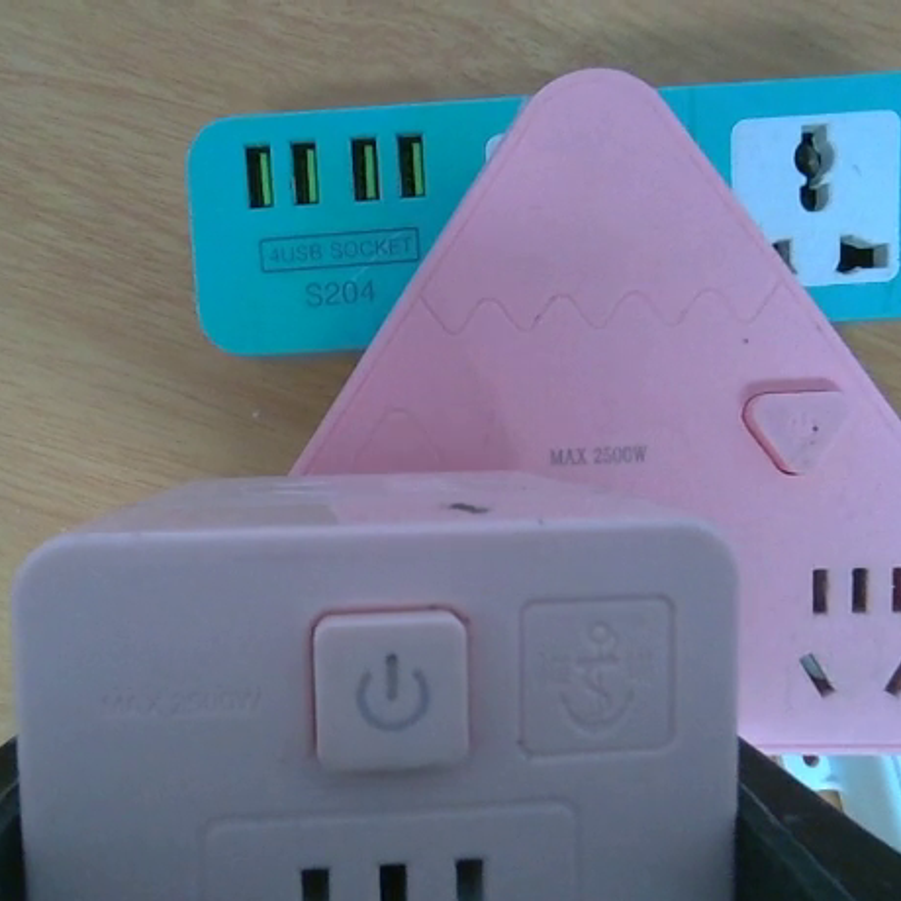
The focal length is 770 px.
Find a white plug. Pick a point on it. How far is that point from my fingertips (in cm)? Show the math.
Where the fingertips would meet: pixel (386, 736), depth ~ 9.5 cm
White plug: pixel (815, 177), depth ~ 15.7 cm
Ahead = object depth - fingertip depth = 15.7 - 9.5 = 6.2 cm
Right of the fingertips ~ 8.9 cm
Down from the fingertips ~ -9.3 cm
Straight-line distance = sqrt(ahead**2 + right**2 + down**2) = sqrt(6.2**2 + 8.9**2 + (-9.3)**2) = 14.3 cm
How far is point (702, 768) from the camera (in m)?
0.064
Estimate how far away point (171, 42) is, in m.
0.192
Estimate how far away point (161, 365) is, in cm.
19.1
